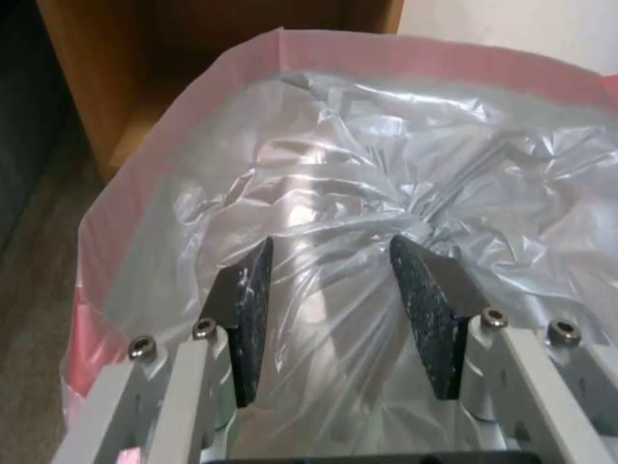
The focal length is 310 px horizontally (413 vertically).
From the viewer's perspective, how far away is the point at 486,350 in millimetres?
78

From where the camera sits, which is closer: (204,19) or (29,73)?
(29,73)

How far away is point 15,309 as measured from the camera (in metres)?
0.395

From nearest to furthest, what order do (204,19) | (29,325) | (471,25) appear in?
(29,325)
(204,19)
(471,25)

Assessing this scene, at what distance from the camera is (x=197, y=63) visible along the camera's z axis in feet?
1.993

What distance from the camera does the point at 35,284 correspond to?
0.414m

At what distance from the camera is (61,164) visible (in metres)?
0.514

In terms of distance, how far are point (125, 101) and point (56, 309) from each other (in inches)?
9.68

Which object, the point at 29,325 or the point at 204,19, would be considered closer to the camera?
the point at 29,325

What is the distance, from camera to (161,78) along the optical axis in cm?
57.0

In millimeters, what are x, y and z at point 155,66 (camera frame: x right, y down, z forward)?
(-289, -238, 584)

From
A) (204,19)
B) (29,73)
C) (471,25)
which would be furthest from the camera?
(471,25)

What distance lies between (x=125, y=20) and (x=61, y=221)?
0.821 ft

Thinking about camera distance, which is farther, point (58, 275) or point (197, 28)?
point (197, 28)

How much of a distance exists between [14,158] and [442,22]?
33.14 inches

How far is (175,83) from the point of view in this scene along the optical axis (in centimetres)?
56.7

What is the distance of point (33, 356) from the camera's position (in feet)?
1.221

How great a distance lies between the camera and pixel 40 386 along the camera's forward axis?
358 mm

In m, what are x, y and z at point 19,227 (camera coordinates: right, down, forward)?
(-0.422, -0.009, 0.451)

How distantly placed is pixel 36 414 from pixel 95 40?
0.346 metres

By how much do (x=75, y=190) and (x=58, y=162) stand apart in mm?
61

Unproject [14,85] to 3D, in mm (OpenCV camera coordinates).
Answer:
(-424, -162, 445)

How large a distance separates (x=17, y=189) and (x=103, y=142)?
14.9 centimetres
